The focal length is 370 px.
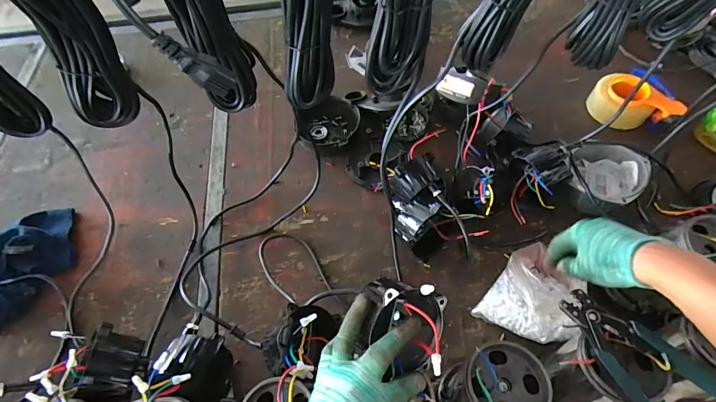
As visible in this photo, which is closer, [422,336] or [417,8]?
[417,8]

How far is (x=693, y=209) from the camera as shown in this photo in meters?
0.674

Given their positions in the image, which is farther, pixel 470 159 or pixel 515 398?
pixel 470 159

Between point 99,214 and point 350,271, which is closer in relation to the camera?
point 350,271

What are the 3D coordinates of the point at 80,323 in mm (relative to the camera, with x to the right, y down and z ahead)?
(-493, 218, 655)

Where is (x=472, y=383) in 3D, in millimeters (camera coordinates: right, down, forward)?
(127, 203, 410)

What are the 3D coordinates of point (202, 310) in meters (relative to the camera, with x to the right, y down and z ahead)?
(-0.239, 0.169, 0.568)

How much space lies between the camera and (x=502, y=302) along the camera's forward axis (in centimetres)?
59.8

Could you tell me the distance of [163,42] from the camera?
27.5 cm

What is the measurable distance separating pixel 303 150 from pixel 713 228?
2.235 feet

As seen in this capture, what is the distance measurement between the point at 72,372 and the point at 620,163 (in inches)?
36.95

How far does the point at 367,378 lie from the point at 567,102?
774 millimetres

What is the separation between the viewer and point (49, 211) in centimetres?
76.3

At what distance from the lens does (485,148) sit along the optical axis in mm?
777

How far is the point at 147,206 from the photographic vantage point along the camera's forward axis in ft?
2.512

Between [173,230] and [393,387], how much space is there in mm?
566

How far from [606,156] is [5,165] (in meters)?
1.290

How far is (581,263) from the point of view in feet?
1.504

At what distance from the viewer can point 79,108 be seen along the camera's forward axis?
1.418 feet

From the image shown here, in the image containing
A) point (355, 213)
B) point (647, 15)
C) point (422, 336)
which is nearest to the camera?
point (422, 336)

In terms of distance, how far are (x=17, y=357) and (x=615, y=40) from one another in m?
1.021

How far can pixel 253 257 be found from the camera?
0.688 meters

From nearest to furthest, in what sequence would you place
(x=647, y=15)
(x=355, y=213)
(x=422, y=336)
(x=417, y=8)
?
(x=417, y=8) < (x=422, y=336) < (x=647, y=15) < (x=355, y=213)
